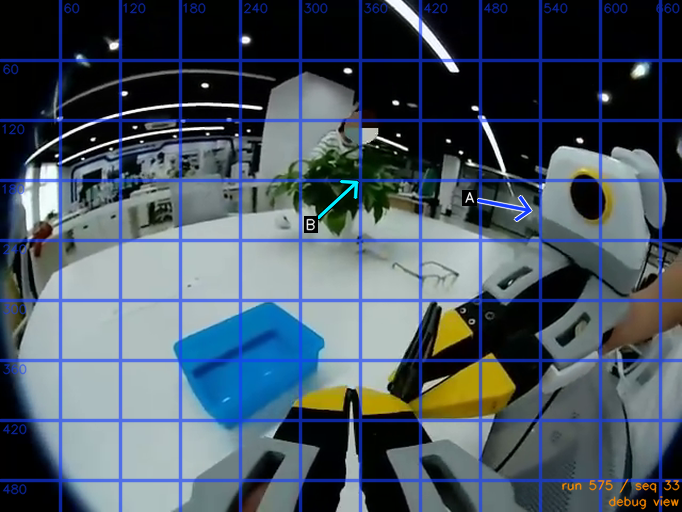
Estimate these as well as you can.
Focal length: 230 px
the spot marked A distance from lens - 3963 mm
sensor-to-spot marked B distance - 574 mm
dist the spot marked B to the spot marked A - 5496 mm
